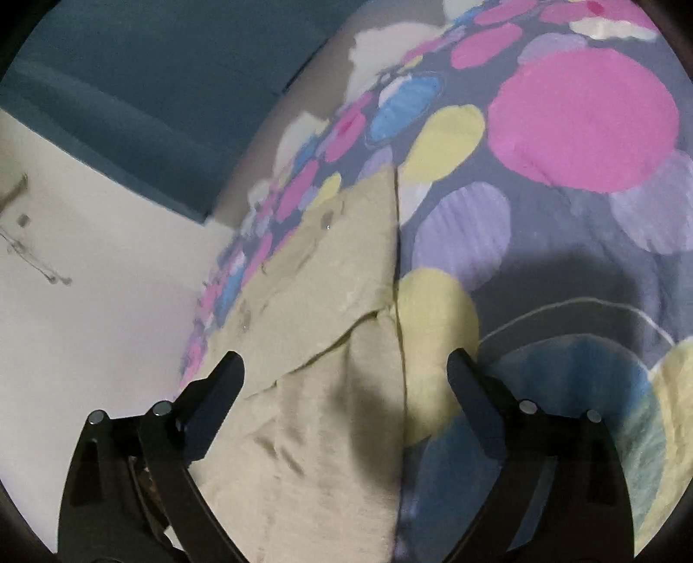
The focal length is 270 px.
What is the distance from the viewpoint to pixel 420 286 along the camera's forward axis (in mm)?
153

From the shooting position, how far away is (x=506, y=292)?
10.5 centimetres

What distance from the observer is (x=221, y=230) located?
1020 mm

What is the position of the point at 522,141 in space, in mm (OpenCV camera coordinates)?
(114, -89, 126)

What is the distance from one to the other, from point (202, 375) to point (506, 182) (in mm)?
667

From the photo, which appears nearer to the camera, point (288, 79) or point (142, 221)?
point (288, 79)

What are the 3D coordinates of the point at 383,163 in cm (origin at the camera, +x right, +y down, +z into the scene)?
(4.3, -13.2, 28.2)

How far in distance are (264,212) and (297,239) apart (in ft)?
1.28

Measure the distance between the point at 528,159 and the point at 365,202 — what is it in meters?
0.17

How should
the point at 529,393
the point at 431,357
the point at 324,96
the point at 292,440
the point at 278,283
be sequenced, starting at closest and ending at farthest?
1. the point at 529,393
2. the point at 431,357
3. the point at 292,440
4. the point at 278,283
5. the point at 324,96

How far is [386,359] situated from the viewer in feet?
0.46

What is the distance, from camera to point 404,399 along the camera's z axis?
12.0 centimetres

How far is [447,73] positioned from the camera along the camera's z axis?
0.855 feet

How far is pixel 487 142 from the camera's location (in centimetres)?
15.5

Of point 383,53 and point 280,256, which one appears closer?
point 280,256

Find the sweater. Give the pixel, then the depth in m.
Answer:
(321, 390), 0.171 m

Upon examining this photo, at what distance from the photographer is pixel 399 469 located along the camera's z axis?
9.7cm

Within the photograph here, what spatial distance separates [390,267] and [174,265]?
53.92 inches
